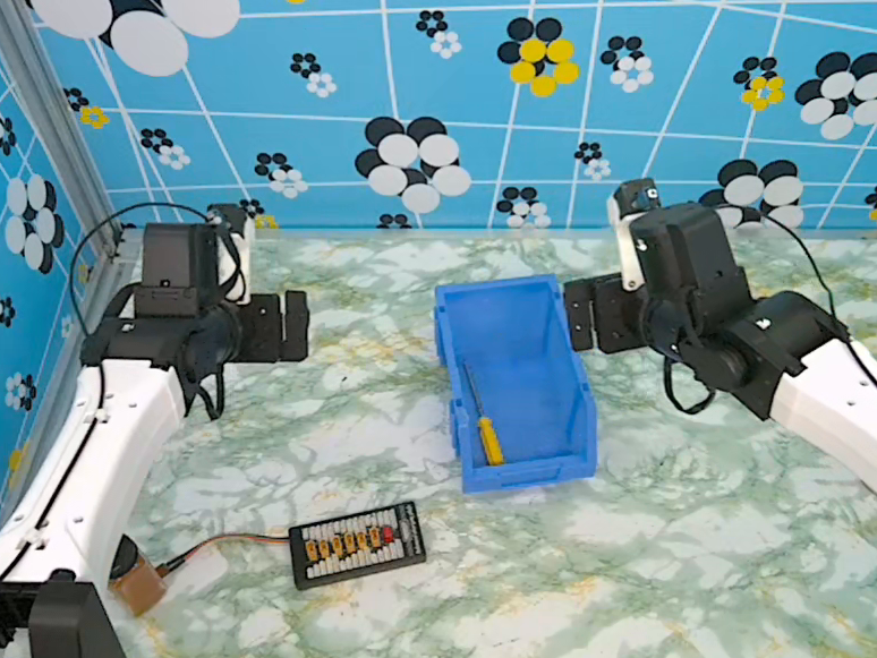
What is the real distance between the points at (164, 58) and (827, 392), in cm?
87.5
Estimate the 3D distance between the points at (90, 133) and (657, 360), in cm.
81.1
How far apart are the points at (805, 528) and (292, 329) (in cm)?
61.0
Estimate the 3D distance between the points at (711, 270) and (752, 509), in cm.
45.9
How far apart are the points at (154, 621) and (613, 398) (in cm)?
58.5
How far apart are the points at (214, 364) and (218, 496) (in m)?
0.369
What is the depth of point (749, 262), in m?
1.197
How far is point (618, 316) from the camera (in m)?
0.734
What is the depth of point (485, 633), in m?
0.865
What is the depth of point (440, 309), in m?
0.998
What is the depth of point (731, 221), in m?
1.252
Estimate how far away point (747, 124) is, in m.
1.126
